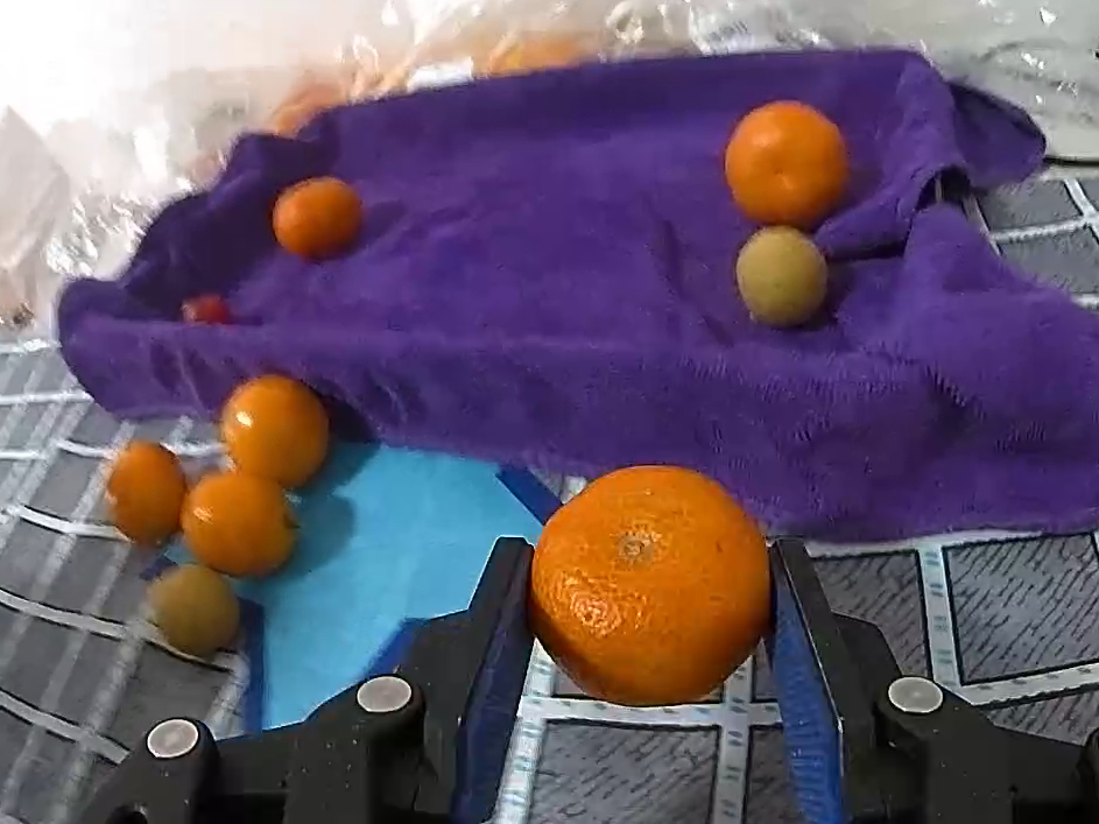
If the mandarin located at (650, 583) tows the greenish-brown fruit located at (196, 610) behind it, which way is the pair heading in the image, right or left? right
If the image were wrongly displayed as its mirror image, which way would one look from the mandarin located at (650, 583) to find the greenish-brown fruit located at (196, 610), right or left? right
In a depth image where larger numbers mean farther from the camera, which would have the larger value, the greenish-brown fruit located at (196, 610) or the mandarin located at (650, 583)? the greenish-brown fruit
